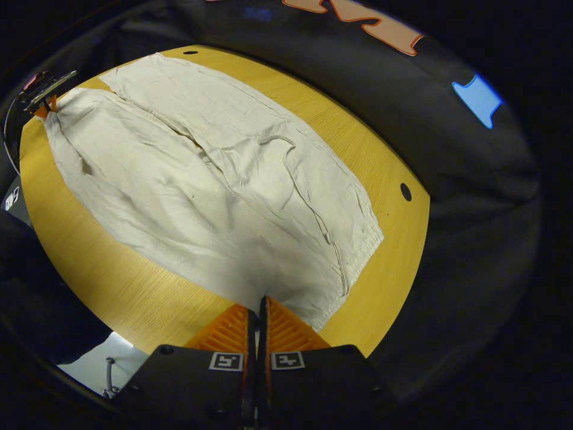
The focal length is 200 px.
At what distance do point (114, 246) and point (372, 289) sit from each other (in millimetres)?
411

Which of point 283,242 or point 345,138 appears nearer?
point 283,242

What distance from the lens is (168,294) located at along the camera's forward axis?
175 mm

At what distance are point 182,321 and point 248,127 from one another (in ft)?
1.142

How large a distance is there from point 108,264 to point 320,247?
29.0 cm

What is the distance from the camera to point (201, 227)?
0.207 meters

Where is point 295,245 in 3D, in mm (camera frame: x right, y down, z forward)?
(12, 47, 256)

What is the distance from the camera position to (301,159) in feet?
1.050

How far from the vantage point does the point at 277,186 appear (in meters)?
0.280

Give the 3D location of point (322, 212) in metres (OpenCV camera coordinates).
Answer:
(0.057, -0.004, 0.296)

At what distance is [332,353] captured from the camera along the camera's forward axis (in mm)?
66

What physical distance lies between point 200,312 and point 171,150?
0.251 meters

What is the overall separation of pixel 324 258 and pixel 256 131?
26.0 cm

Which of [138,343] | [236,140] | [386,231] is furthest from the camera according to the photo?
[386,231]

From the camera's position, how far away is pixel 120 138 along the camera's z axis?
0.635 feet

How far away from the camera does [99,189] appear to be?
0.163 meters

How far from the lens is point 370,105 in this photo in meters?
0.390

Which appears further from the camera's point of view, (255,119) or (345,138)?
(345,138)

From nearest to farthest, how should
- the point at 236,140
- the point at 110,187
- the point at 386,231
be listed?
the point at 110,187 → the point at 236,140 → the point at 386,231

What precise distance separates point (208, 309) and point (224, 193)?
0.168 meters

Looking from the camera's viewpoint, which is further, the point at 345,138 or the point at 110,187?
the point at 345,138

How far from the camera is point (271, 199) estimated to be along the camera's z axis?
10.44 inches

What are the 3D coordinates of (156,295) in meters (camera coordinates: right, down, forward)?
(-0.148, 0.108, 0.168)
